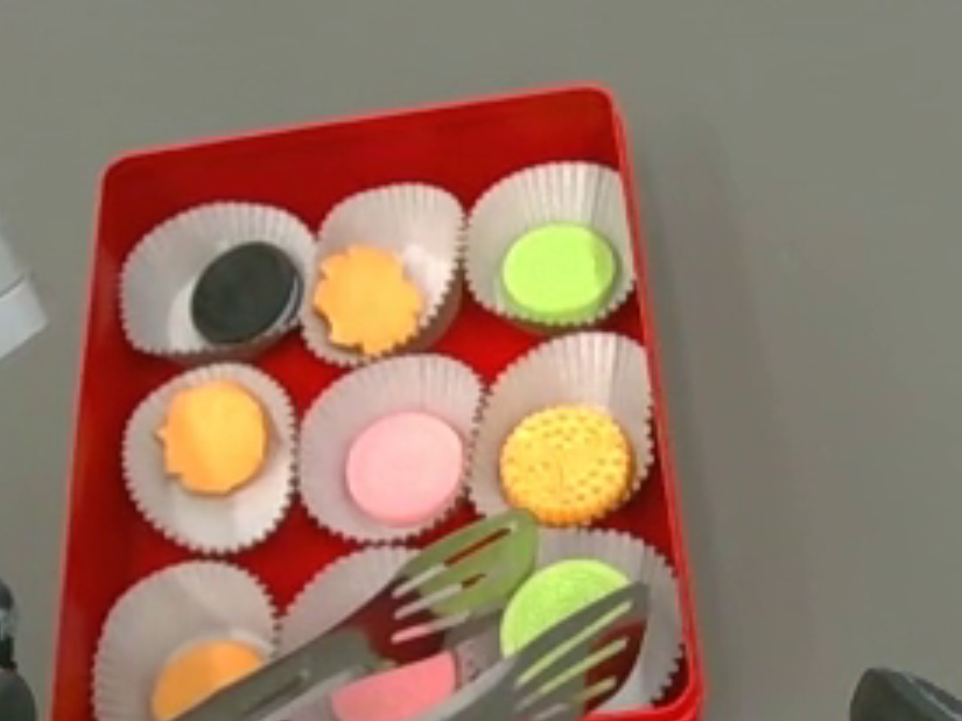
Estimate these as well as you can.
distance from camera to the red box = 21 in
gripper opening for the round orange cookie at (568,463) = 2 in
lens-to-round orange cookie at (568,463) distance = 19 in
